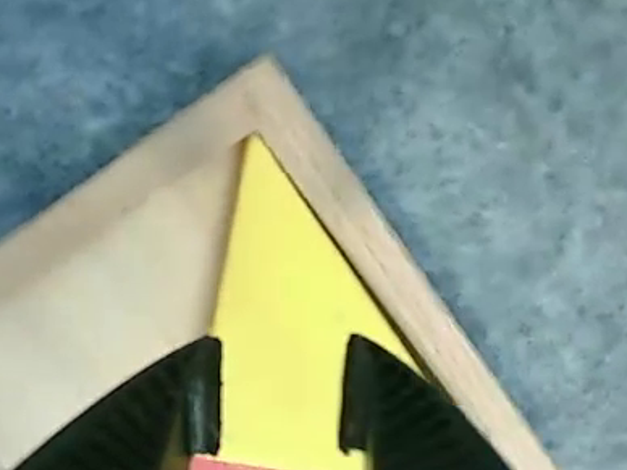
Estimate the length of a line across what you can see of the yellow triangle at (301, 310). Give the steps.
Physical size ≈ 3.7 cm
Endpoints: (219, 295), (389, 326)
Size in the image = sqrt((389 - 219)^2 + (326 - 295)^2) = 173 px
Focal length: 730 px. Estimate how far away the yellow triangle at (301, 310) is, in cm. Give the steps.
Depth = focal length * physical size / size in the image = 730 * 3.7 / 173 = 15.6 cm
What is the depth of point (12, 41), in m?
0.140
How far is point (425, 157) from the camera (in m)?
0.149
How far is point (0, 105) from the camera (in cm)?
14.5
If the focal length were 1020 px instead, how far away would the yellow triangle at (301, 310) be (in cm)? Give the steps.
Depth = focal length * physical size / size in the image = 1020 * 3.7 / 173 = 21.8 cm
